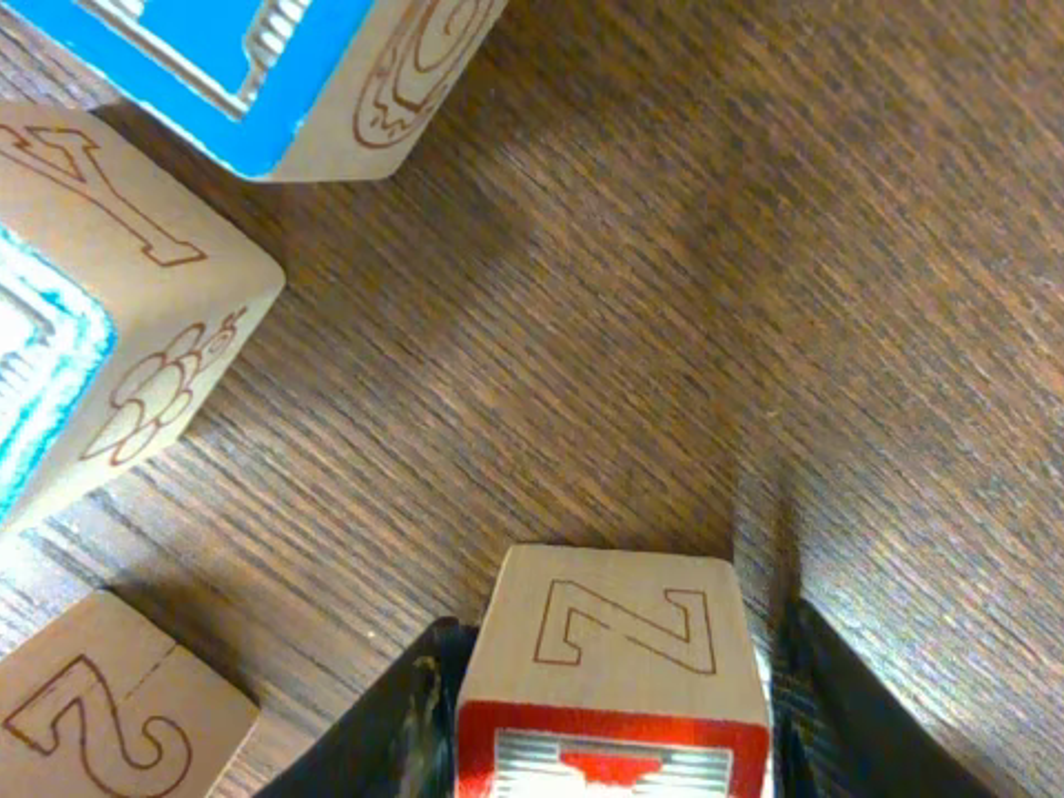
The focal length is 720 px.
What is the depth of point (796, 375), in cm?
8.7
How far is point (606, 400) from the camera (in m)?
0.090
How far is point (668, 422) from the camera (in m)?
0.090
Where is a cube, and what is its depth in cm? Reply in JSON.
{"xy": [298, 85], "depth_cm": 5.2}
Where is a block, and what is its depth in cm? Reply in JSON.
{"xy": [612, 701], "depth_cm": 6.9}
